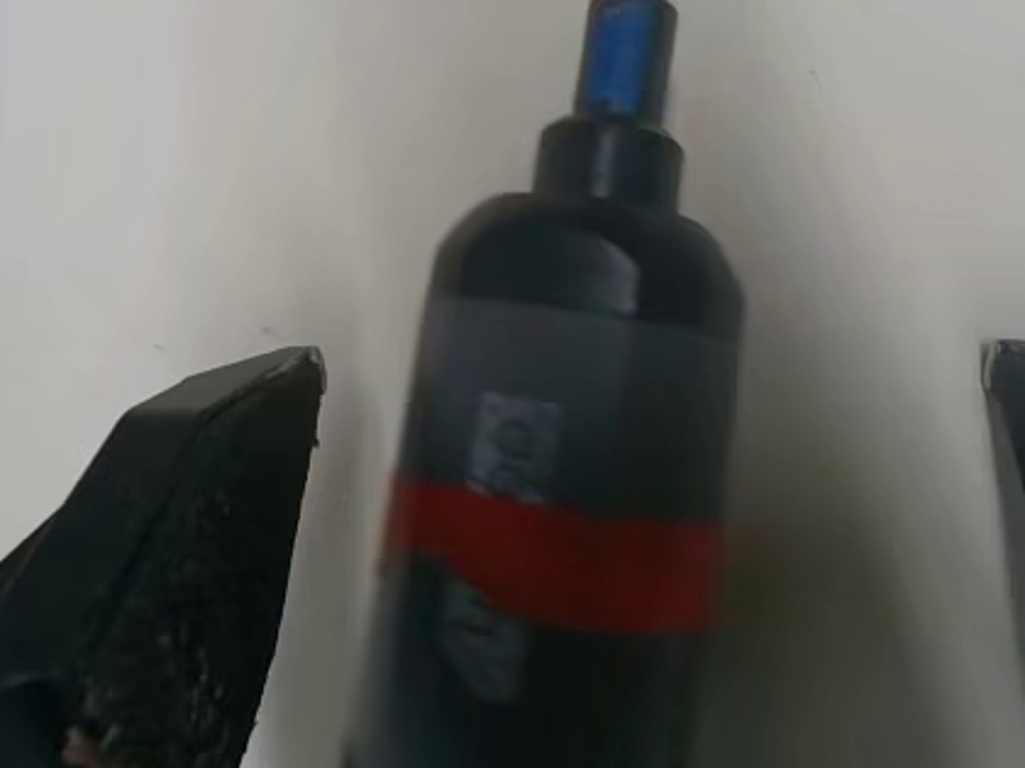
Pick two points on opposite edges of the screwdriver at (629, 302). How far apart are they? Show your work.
Real size ≈ 3.0 cm
Endpoints: (434, 271), (740, 321)
Size in the image = √((740 - 434)² + (321 - 271)²) = 310 px
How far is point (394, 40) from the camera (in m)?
0.135
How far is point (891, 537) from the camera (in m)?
0.106
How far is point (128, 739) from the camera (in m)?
0.061
